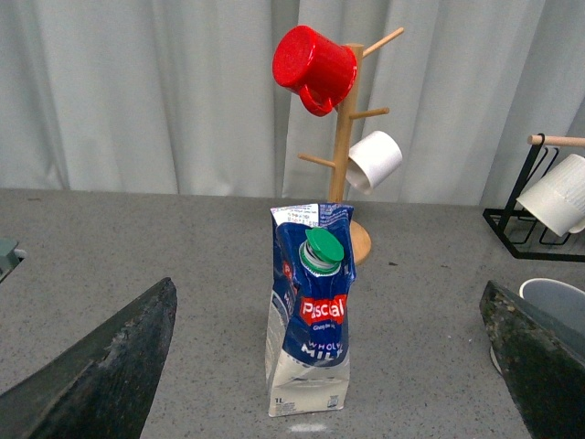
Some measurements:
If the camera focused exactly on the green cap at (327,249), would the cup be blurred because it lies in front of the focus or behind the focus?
behind the focus
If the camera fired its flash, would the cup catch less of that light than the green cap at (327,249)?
yes
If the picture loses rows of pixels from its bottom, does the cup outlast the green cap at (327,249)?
yes
